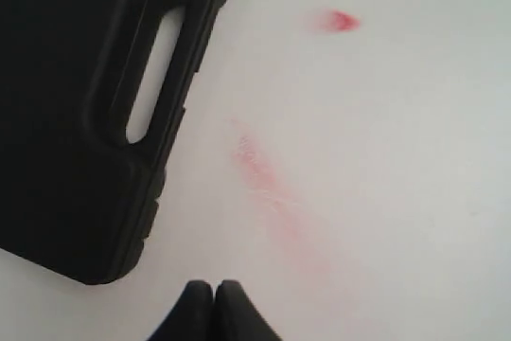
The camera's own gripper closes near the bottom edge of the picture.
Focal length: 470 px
Which one, up or down in the camera frame, makes the tool point straight at the black carrying case at [22, 87]?
A. up
B. down
A
I need to line up with the black carrying case at [22, 87]. How far sideways?
A. 0.108 m left
B. 0.108 m right
A
Camera-to-black carrying case at [22, 87] range?
A. 0.130 m
B. 1.252 m
C. 0.588 m
D. 0.276 m
D
